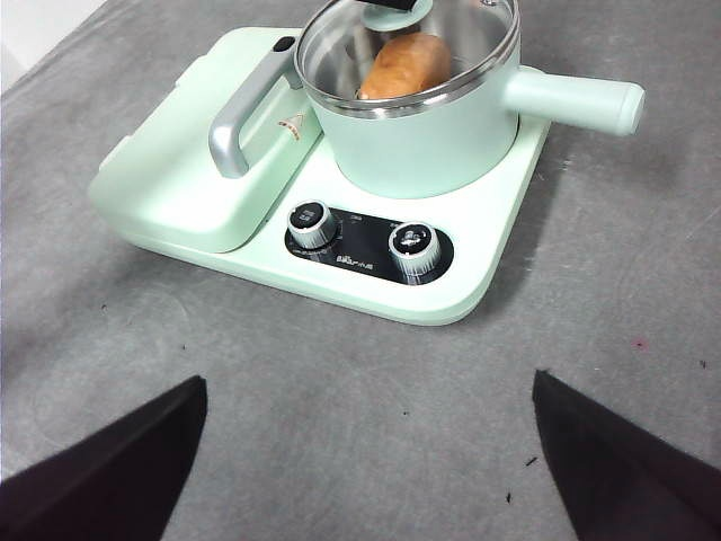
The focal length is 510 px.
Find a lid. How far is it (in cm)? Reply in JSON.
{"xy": [341, 42], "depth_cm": 38.6}
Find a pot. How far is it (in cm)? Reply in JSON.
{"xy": [424, 143], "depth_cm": 34.4}
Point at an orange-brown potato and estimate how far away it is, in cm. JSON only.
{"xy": [411, 62], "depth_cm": 34.6}
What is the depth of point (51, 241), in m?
0.548
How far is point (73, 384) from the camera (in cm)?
43.2
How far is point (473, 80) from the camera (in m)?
0.320
